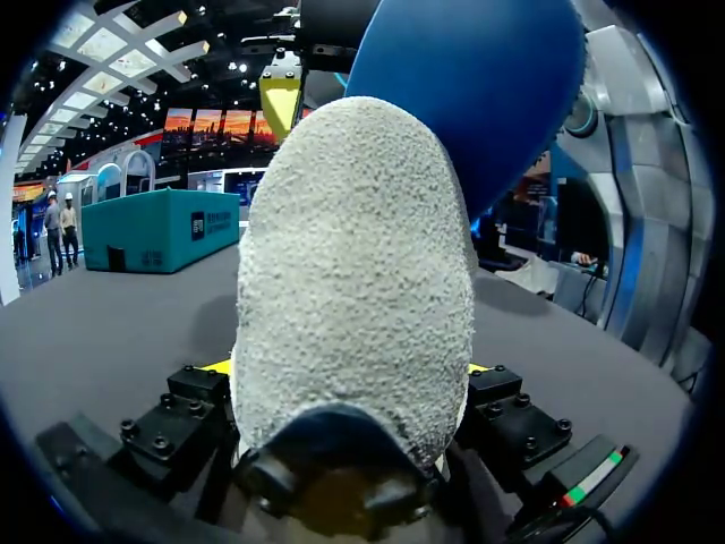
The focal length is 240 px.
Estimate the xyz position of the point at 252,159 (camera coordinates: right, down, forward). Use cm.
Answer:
(-236.0, -256.9, 472.0)

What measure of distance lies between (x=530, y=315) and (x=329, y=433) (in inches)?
12.17

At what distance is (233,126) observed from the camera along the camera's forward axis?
4308 millimetres

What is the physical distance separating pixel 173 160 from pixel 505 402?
6399mm

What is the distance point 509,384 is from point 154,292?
36.6 cm

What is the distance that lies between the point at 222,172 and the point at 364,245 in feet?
19.227

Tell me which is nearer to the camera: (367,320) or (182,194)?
(367,320)

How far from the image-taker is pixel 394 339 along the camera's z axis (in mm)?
46

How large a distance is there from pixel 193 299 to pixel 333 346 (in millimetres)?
269

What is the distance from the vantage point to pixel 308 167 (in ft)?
0.165

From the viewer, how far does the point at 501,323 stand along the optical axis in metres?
0.225

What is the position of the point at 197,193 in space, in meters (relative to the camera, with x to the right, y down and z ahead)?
(-0.307, -0.153, 0.378)

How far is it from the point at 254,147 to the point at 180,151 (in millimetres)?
1888

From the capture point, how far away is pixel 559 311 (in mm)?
252

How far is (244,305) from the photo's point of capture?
50mm

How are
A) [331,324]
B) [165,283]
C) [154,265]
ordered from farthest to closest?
1. [154,265]
2. [165,283]
3. [331,324]

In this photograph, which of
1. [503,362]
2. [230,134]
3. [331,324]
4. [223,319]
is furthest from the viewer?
[230,134]

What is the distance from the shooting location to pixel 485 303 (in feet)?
0.933

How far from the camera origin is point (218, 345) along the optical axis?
0.535ft

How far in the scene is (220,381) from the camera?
2.57 inches

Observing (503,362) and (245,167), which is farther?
(245,167)

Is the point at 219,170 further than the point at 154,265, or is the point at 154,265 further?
the point at 219,170

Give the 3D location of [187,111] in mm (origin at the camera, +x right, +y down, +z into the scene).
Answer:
(-4023, -3835, 3719)
